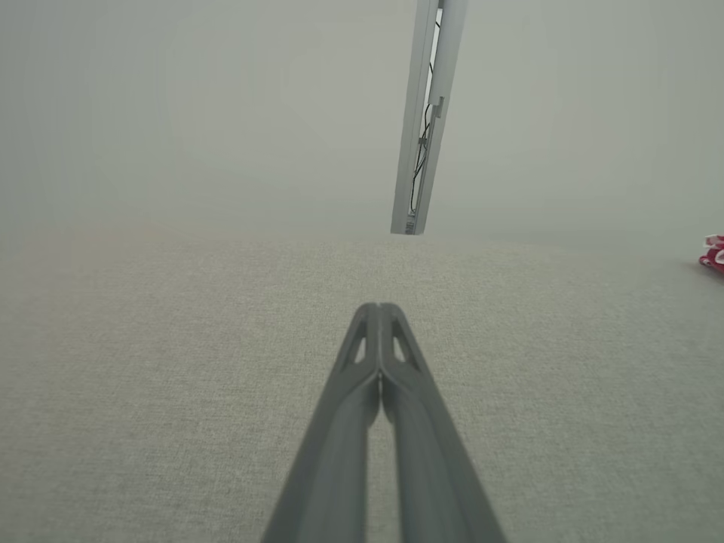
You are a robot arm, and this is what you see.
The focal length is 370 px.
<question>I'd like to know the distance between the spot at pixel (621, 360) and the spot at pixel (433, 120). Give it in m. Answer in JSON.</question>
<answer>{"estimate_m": 0.538}</answer>
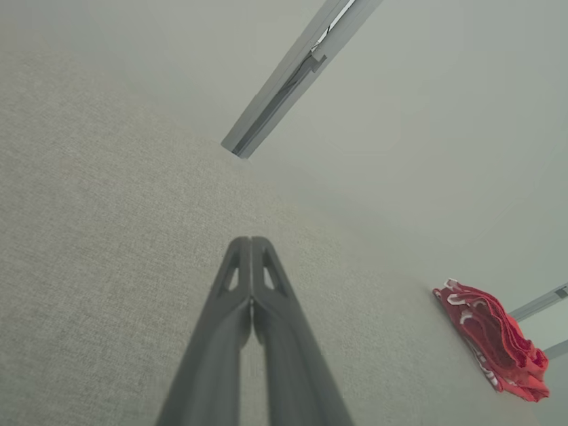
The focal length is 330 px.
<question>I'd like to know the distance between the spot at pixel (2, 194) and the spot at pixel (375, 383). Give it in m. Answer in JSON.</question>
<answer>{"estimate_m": 0.307}</answer>
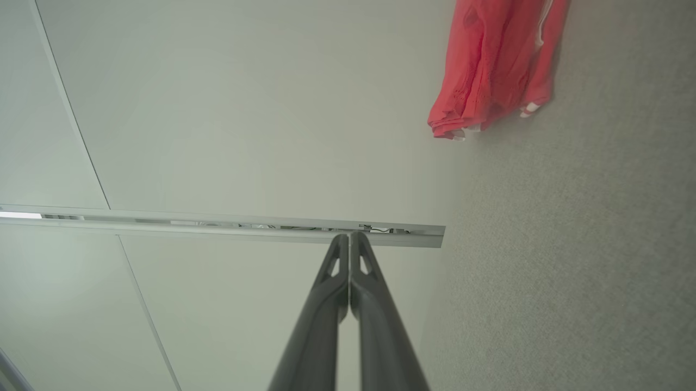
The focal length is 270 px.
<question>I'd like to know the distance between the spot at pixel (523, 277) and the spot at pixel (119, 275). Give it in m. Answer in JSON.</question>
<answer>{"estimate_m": 1.168}</answer>
